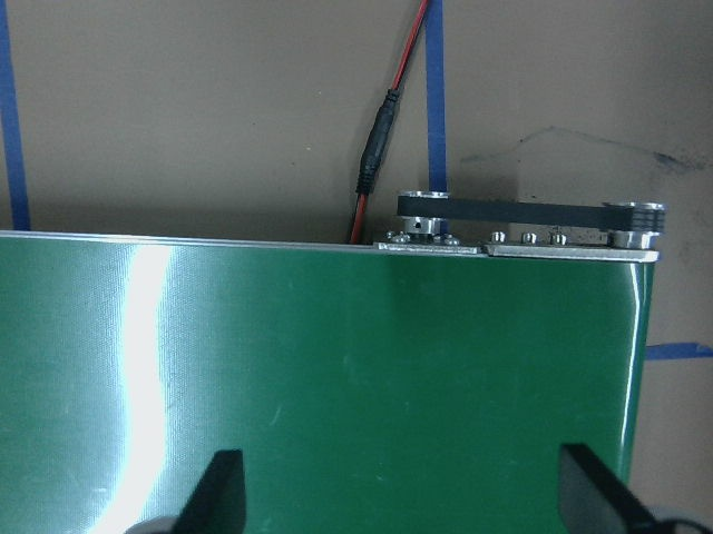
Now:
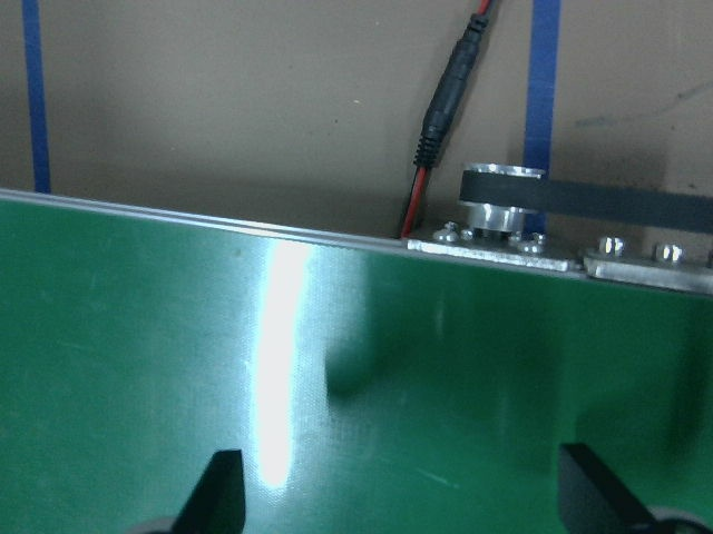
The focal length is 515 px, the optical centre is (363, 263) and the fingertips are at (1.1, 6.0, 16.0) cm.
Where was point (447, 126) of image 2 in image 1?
[377, 165]
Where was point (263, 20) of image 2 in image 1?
[228, 90]
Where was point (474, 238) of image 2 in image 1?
[411, 239]
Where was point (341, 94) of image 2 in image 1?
[295, 143]
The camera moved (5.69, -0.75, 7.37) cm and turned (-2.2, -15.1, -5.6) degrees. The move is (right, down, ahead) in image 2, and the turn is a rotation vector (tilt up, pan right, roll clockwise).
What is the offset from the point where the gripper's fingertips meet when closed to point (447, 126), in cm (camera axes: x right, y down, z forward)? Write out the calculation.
Same point in image 1: (377, 165)
Lens distortion: small
Without the rotation = (377, 165) rotated by (2.2, 15.1, 5.6) degrees = (529, 148)
Shift in x = 529 - 447 = 82 px
Pixels from centre = 529 - 363 = 166 px
Depth = (focal length · move right - pixels from centre · move ahead) / shift = (515 · 5.69 - 166 · 7.37) / 82 = (2930.35 - 1223.42) / 82 = 1706.93 / 82 = 20.8 cm
Right of the camera = (x - centre x) · depth / focal length = (447 - 363) · 20.8 / 515 = 3.4 cm
Down from the camera = (y - centre y) · depth / focal length = (126 - 263) · 20.8 / 515 = -5.5 cm
From the fingertips = (right, down, depth) - fingertips = (3.4, -5.5, 20.8) - (1.1, 6.0, 16.0) = (2.3, -11.5, 4.8) cm
If I closed now, would that point be between the fingertips? no
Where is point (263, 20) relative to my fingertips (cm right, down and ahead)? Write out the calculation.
Same point in image 1: (228, 90)
Lens distortion: small
Without the rotation = (228, 90) rotated by (2.2, 15.1, 5.6) degrees = (384, 67)
Shift in x = 384 - 263 = 121 px
Pixels from centre = 384 - 363 = 21 px
Depth = (focal length · move right - pixels from centre · move ahead) / shift = (515 · 5.69 - 21 · 7.37) / 121 = (2930.35 - 154.77) / 121 = 2775.58 / 121 = 22.9 cm
Right of the camera = (x - centre x) · depth / focal length = (263 - 363) · 22.9 / 515 = -4.4 cm
Down from the camera = (y - centre y) · depth / focal length = (20 - 263) · 22.9 / 515 = -10.8 cm
From the fingertips = (right, down, depth) - fingertips = (-4.4, -10.8, 22.9) - (1.1, 6.0, 16.0) = (-5.5, -16.8, 6.9) cm
If I closed now, would that point be between the fingertips? no
